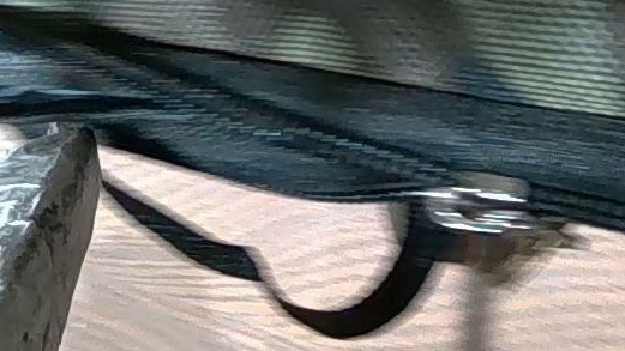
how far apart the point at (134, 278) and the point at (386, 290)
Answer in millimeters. I get 155 millimeters.
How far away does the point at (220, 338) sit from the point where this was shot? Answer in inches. Roughly 15.3 inches.
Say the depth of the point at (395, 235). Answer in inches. The point at (395, 235) sits about 12.0 inches away.
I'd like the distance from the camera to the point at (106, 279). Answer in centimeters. Estimated at 42.4 centimeters.
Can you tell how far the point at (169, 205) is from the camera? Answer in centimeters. Roughly 37.3 centimeters from the viewpoint.
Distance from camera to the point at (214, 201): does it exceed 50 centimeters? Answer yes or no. No
